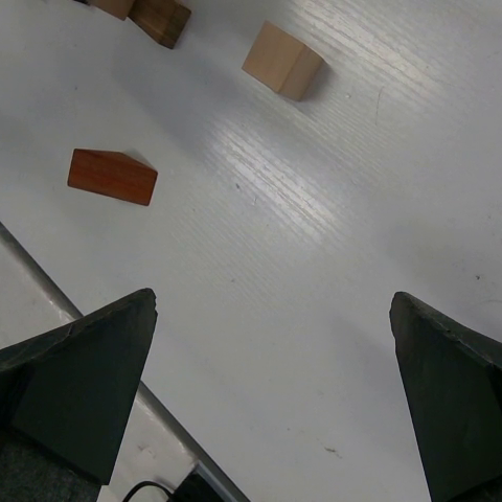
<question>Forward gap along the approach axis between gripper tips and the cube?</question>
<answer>14.4 centimetres.</answer>
